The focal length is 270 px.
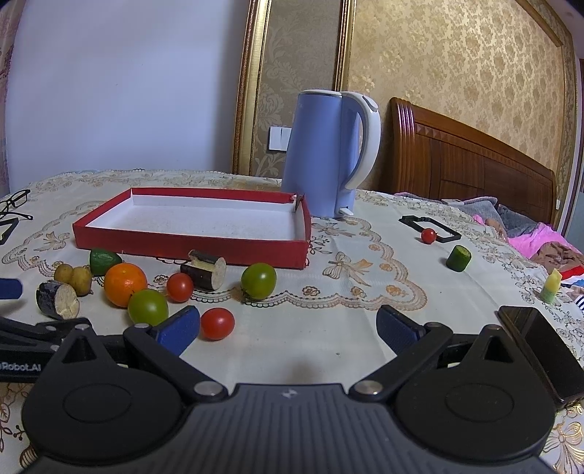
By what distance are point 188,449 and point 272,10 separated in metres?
1.169

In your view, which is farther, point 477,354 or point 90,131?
point 90,131

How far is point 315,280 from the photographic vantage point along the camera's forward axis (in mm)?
300

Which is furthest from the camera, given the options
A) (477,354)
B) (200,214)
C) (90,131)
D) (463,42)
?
(463,42)

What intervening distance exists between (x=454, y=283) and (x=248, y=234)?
29.9 cm

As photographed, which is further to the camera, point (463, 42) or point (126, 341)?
point (463, 42)

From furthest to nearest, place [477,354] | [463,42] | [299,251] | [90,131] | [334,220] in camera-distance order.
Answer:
1. [463,42]
2. [90,131]
3. [334,220]
4. [299,251]
5. [477,354]

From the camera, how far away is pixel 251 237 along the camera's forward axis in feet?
1.241

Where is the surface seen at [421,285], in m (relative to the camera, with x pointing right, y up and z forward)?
(0.165, -0.053, 0.307)

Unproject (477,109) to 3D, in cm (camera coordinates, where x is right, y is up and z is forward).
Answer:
(105.3, 74.1, 111.5)

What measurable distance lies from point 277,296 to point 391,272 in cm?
15.9

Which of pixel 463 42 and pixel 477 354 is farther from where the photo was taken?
pixel 463 42

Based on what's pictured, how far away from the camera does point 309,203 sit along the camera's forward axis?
1.601 ft

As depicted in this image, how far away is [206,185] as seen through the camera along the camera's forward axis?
0.629m

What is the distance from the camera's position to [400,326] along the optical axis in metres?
0.101

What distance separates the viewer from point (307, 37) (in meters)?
0.829

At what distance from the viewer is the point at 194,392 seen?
0.054 metres

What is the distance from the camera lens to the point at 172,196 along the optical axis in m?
0.455

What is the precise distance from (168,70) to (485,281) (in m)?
1.189

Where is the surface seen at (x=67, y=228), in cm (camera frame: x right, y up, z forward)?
(-36.2, 2.4, 33.9)

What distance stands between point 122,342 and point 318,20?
3.840ft

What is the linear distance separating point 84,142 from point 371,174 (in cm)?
127.2

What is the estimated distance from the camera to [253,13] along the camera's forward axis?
73.1 centimetres
